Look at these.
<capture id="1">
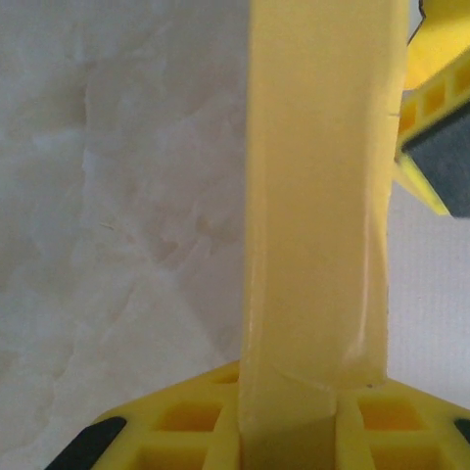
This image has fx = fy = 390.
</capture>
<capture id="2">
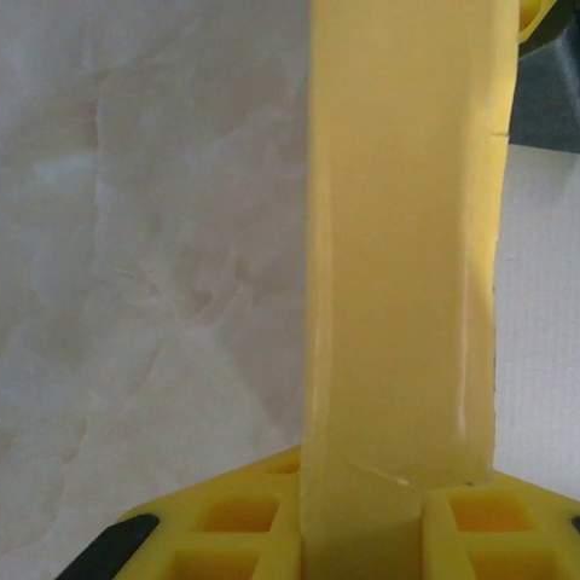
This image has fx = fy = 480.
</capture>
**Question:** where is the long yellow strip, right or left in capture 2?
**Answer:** Right.

